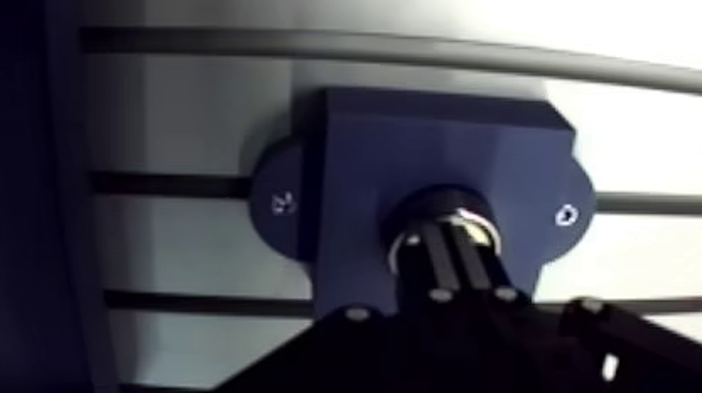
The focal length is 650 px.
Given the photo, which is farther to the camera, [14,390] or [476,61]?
[14,390]

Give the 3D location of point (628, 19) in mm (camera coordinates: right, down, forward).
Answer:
(91, -58, 193)

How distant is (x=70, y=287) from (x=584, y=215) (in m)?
0.186

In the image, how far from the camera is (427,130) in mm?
183

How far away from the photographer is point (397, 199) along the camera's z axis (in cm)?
19.1

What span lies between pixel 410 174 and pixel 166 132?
7.9 cm

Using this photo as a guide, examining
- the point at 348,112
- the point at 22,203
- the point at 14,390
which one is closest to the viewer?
the point at 348,112

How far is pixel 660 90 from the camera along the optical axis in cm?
20.7

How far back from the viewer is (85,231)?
0.205m

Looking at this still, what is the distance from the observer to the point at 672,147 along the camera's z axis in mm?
218

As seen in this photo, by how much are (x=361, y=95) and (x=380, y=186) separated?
2.8 cm

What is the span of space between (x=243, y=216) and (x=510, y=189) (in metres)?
0.089

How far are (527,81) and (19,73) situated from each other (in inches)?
6.35

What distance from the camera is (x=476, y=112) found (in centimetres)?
19.0

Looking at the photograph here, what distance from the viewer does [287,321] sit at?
24.2cm

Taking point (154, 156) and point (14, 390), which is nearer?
point (154, 156)

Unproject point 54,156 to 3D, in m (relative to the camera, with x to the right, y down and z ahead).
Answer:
(-0.096, -0.013, 0.196)

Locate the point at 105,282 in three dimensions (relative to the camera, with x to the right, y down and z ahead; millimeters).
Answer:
(-91, 32, 228)

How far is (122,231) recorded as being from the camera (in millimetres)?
218

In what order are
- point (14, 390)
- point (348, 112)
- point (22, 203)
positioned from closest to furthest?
point (348, 112), point (22, 203), point (14, 390)

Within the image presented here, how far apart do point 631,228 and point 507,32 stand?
0.096m

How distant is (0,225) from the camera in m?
0.205

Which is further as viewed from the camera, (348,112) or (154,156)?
(154,156)
